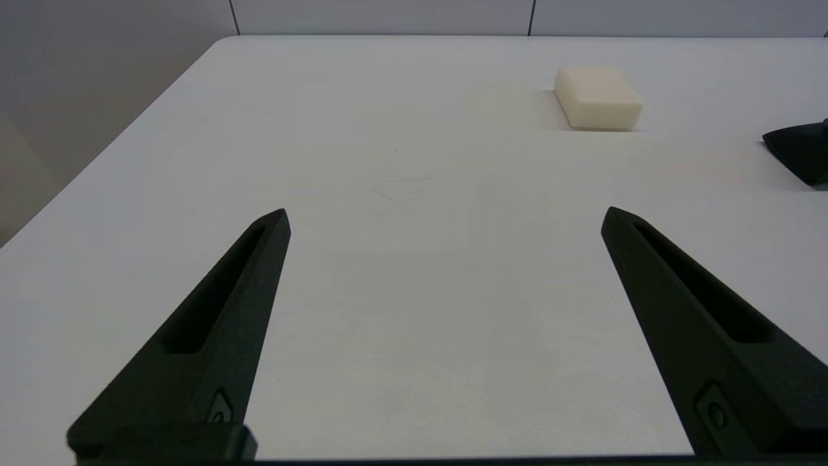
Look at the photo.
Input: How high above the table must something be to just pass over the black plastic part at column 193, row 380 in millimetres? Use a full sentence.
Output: Measured up from the table, the highest point of the black plastic part at column 193, row 380 is at 132 mm.
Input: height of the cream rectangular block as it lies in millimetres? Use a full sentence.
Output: In this pose, the height of the cream rectangular block is 29 mm.
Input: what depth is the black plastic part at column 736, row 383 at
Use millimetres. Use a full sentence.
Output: The black plastic part at column 736, row 383 has a depth from the camera of 71 mm.
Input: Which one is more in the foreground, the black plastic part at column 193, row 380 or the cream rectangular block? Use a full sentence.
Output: Out of the black plastic part at column 193, row 380 and the cream rectangular block, closest to the camera is the black plastic part.
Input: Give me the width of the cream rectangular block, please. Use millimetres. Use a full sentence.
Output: The cream rectangular block has a width of 75 mm.
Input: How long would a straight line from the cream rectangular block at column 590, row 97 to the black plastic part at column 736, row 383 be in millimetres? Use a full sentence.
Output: Taking depth into account, the cream rectangular block at column 590, row 97 and the black plastic part at column 736, row 383 are 350 mm apart.
